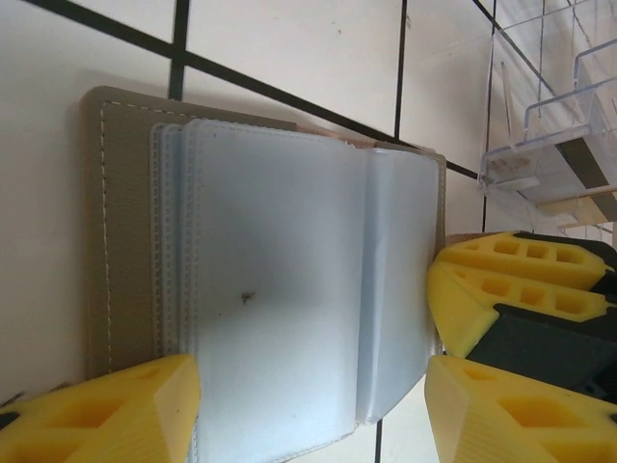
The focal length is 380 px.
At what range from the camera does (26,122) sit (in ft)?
0.25

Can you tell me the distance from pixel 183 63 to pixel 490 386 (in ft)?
0.34

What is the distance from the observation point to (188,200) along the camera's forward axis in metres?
0.09

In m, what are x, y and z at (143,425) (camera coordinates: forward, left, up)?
(0.066, 0.029, -0.034)

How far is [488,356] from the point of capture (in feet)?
0.46

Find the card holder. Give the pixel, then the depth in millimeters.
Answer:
(280, 270), 106 millimeters

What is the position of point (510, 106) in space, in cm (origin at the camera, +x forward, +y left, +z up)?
(25.9, -14.0, 8.7)

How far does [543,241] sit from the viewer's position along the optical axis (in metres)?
0.17

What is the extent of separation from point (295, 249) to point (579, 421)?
0.237ft

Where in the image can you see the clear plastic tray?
[540, 116]

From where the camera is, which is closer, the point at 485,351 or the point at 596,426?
the point at 596,426

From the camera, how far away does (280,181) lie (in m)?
0.10

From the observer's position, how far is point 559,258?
16.3 cm

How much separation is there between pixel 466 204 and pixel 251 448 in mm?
171

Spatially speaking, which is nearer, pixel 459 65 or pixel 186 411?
pixel 186 411

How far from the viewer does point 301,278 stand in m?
0.11

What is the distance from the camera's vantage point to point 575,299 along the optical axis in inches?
5.32

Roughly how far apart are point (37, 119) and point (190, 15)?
4.7cm

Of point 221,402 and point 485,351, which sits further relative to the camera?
point 485,351
